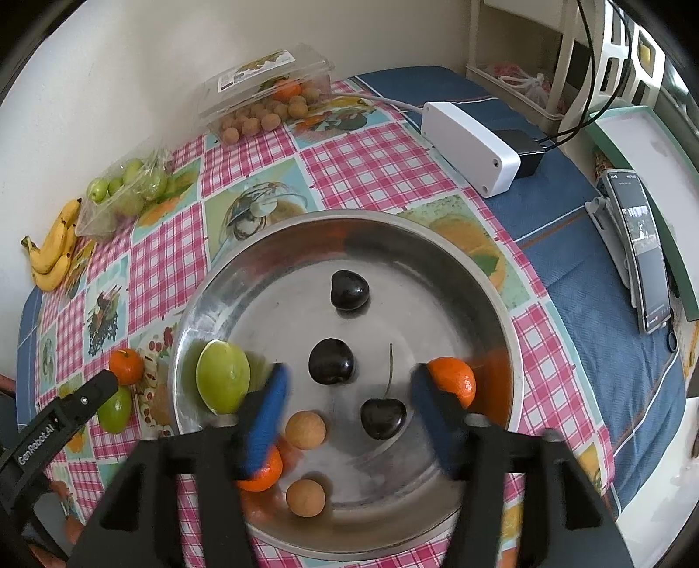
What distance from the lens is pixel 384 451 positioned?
0.499 feet

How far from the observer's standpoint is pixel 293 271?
0.20 meters

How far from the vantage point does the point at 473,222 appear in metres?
0.20

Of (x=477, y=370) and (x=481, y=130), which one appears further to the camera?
(x=481, y=130)

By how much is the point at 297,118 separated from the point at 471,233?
26.7cm

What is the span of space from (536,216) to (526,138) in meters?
0.09

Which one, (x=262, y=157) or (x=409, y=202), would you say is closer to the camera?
(x=409, y=202)

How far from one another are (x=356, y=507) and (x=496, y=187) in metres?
0.27

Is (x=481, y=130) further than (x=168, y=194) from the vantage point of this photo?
No

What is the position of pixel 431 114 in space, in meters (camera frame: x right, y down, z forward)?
(0.084, -0.188, 0.214)

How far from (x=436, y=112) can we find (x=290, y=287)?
0.22 meters

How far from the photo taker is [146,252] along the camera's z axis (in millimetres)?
248

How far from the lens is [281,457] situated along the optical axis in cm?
15.8

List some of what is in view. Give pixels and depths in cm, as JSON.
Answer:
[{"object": "bowl", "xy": [437, 271], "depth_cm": 17.1}, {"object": "clamshell box", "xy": [262, 83], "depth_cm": 21.9}]

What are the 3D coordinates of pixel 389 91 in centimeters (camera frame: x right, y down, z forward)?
(6.1, -30.8, 30.3)

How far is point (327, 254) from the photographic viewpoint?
0.20m

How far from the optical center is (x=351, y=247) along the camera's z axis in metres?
0.19

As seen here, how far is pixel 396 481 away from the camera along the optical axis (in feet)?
0.47
